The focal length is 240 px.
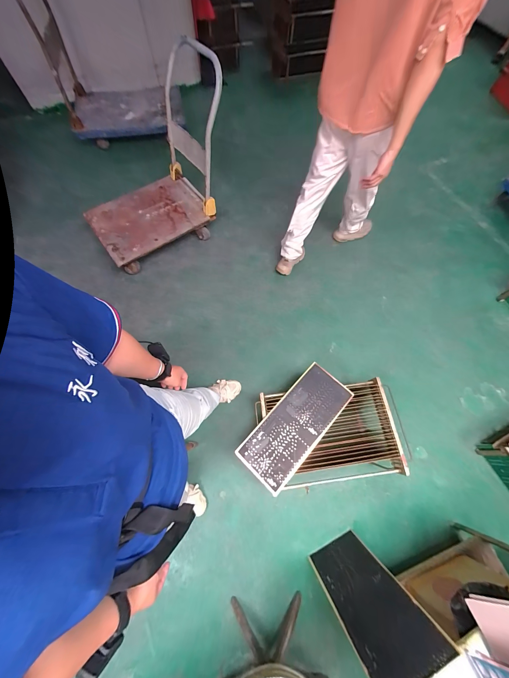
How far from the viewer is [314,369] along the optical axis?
113.0 centimetres

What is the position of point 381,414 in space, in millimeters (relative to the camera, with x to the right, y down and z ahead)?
(556, 331, 1070)

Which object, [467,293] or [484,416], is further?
[467,293]

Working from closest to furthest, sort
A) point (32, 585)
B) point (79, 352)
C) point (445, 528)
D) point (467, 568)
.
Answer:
point (32, 585), point (79, 352), point (467, 568), point (445, 528)

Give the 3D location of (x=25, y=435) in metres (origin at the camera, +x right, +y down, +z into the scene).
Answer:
(-0.168, 0.071, 0.179)

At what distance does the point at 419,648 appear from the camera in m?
0.63

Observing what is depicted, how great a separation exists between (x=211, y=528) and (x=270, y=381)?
2.314 feet

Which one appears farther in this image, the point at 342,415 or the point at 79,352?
the point at 342,415

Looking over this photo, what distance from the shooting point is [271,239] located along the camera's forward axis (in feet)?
5.56

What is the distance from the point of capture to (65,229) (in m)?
1.62

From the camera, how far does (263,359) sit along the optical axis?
1.36 metres

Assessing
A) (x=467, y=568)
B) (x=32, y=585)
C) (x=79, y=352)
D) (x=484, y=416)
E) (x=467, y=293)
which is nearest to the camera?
(x=32, y=585)

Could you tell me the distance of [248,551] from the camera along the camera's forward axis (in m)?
1.05

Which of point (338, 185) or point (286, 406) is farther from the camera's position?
point (338, 185)

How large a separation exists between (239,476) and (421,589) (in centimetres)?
74.8

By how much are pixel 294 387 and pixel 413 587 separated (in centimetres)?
80.4

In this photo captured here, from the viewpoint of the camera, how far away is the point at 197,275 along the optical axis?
1559 millimetres

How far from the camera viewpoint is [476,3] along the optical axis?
2.001 feet

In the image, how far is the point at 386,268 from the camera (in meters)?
1.65

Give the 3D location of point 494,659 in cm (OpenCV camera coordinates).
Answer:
(53.6, 71.7, 54.6)

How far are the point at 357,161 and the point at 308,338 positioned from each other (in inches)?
33.65

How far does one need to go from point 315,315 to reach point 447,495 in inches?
42.40

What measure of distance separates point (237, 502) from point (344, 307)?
47.04 inches
